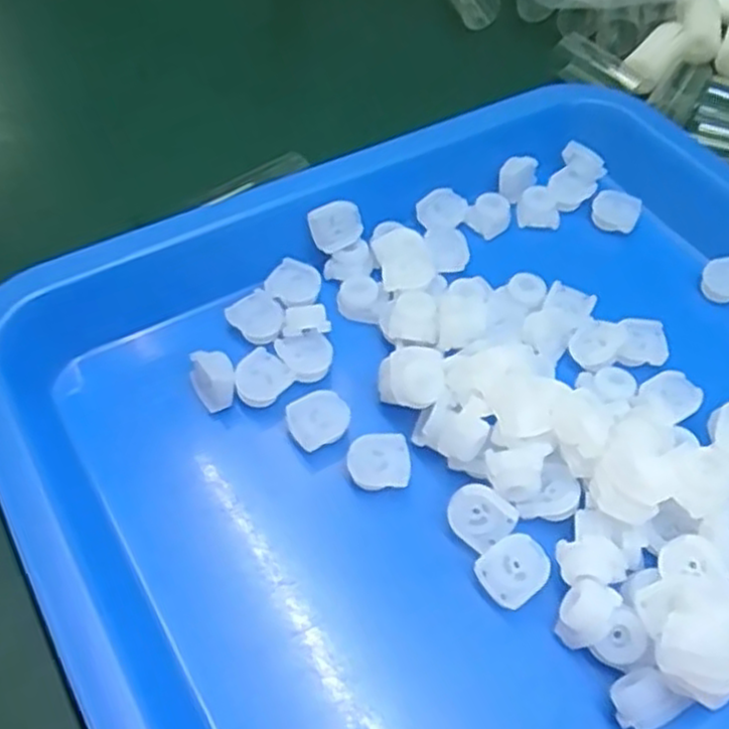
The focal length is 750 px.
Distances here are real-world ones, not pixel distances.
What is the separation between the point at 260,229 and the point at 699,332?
17.0 centimetres

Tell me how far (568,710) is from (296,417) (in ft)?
0.368

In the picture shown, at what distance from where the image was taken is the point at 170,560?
0.721 feet

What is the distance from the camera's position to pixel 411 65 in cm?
55.5

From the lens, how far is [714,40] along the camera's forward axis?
39.6 centimetres

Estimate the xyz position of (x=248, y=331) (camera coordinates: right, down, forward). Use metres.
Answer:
(-0.041, -0.011, 0.263)

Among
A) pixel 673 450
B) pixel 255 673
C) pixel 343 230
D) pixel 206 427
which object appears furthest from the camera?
pixel 343 230

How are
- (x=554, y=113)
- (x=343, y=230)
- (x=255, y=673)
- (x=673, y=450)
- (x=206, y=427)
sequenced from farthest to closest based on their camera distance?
1. (x=554, y=113)
2. (x=343, y=230)
3. (x=206, y=427)
4. (x=673, y=450)
5. (x=255, y=673)

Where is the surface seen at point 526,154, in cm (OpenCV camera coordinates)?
(6.7, -8.8, 31.5)

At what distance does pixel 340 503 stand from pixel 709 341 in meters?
0.158

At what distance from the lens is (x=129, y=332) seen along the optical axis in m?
0.262

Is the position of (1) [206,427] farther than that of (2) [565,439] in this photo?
Yes

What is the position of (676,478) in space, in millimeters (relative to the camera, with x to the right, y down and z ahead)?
(86, 31, 208)

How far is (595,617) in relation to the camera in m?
0.198

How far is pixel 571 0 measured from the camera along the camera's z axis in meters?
0.391

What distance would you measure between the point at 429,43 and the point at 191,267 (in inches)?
13.90

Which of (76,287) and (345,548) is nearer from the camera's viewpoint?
(345,548)

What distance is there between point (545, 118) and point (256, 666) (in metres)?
0.243

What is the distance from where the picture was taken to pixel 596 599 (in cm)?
19.9

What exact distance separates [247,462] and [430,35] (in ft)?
1.348

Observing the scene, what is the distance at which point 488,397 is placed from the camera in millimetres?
228

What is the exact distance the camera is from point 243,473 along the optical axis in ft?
0.771

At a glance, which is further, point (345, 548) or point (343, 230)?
point (343, 230)
